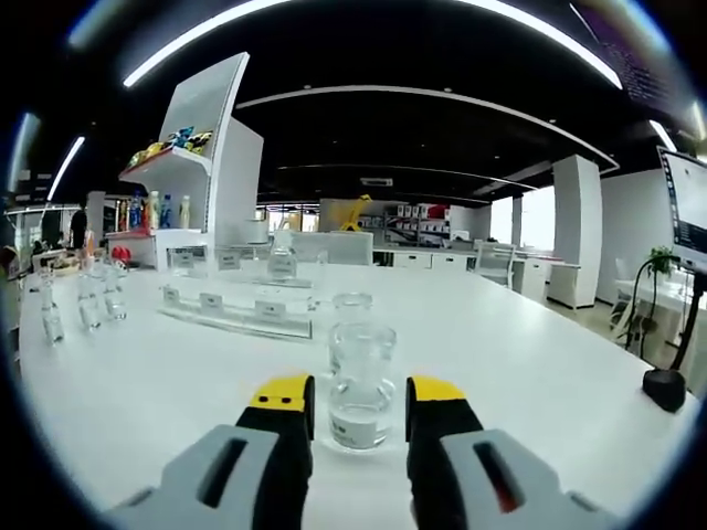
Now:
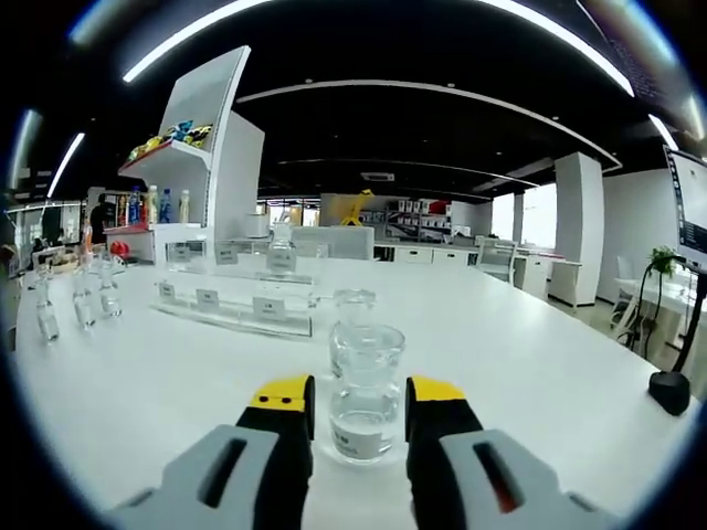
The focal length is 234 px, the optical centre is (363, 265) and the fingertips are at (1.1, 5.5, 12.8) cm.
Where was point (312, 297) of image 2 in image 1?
[311, 301]
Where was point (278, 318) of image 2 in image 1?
[280, 321]
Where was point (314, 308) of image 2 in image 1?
[314, 311]
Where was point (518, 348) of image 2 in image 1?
[516, 351]
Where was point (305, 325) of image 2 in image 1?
[305, 327]
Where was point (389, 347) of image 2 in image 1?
[382, 342]
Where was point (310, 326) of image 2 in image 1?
[311, 328]
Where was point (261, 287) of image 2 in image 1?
[261, 291]
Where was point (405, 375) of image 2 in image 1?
[405, 375]
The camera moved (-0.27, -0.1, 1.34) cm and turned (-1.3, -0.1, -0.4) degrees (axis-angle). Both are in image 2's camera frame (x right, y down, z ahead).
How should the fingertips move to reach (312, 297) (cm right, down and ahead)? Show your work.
Same point in image 1: (311, 301)
Lens distortion: small
Without the rotation = (311, 301) rotated by (1.3, 0.1, 0.4) degrees = (311, 295)
Shift in y = 295 - 297 = -2 px, too small to triangulate
Depth ~ 31.6 cm
Right of the camera ~ -7.1 cm
Down from the camera ~ 4.4 cm
From the fingertips = (right, down, depth) - fingertips = (-7.1, 4.4, 31.6) - (1.1, 5.5, 12.8) = (-8.2, -1.1, 18.8) cm
Between the fingers? no
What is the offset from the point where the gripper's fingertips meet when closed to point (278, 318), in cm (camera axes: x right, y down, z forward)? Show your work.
Same point in image 1: (280, 321)
Lens distortion: small
Without the rotation = (280, 321) rotated by (1.3, 0.1, 0.4) degrees = (281, 315)
Shift in x = 281 - 278 = 3 px, too small to triangulate
Depth ~ 29.8 cm
Right of the camera ~ -11.5 cm
Down from the camera ~ 7.2 cm
From the fingertips = (right, down, depth) - fingertips = (-11.5, 7.2, 29.8) - (1.1, 5.5, 12.8) = (-12.6, 1.7, 17.0) cm
Between the fingers? no
